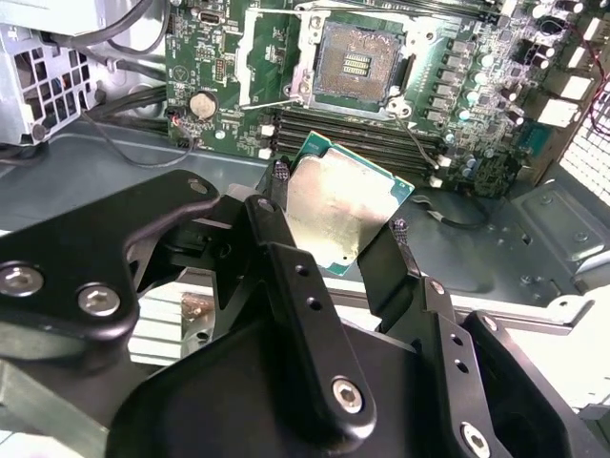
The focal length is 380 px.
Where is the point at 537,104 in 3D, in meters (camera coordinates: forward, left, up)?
(0.280, -0.175, 0.091)

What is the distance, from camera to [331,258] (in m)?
0.159

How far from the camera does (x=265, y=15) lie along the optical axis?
0.266 m

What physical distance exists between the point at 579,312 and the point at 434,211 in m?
0.125

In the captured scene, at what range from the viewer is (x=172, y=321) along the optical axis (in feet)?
1.589

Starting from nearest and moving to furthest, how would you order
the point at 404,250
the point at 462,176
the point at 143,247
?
the point at 143,247 < the point at 404,250 < the point at 462,176

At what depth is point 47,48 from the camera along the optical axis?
243mm

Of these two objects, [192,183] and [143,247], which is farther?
[192,183]

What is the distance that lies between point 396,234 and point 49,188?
235mm

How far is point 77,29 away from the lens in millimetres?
199

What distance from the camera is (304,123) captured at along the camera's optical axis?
30.8 cm

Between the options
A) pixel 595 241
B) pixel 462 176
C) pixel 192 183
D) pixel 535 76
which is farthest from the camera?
pixel 462 176

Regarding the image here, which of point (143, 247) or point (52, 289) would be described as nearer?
point (52, 289)

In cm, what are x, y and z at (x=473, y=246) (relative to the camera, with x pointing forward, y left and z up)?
(28.4, -12.8, -1.5)

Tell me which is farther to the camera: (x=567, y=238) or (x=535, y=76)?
(x=535, y=76)

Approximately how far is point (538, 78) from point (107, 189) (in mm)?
329

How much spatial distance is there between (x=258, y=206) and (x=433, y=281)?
0.062 m

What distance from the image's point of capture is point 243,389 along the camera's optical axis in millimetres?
65

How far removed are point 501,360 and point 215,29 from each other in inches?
10.78

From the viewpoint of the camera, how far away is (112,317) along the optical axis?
0.062 meters

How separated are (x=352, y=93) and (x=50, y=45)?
209 millimetres

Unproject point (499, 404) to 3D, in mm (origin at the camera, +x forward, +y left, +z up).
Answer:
(95, -50, -45)

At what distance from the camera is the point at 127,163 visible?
29.2cm
